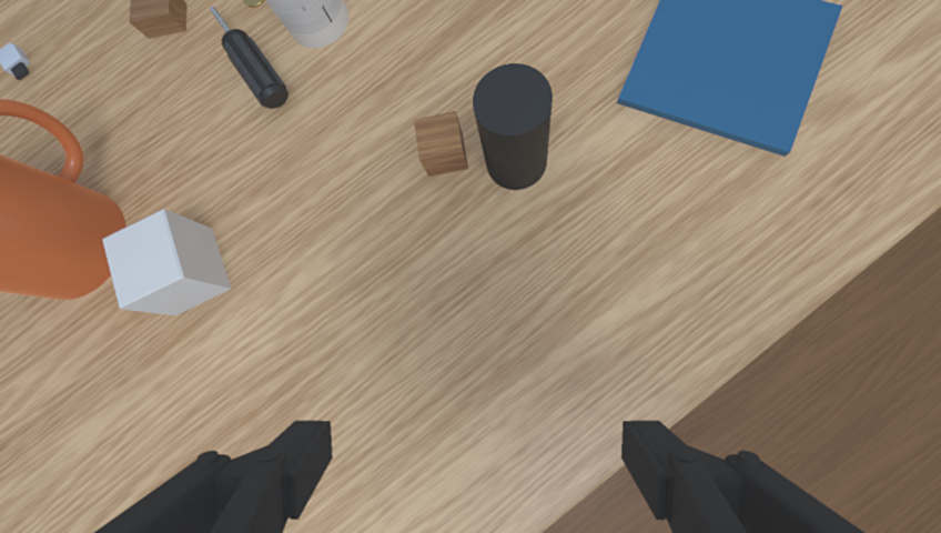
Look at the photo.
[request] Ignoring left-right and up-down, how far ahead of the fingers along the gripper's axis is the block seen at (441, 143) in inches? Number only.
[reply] 6.6
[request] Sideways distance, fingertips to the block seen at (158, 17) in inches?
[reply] left 9.7
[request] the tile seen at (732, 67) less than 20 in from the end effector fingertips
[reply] yes
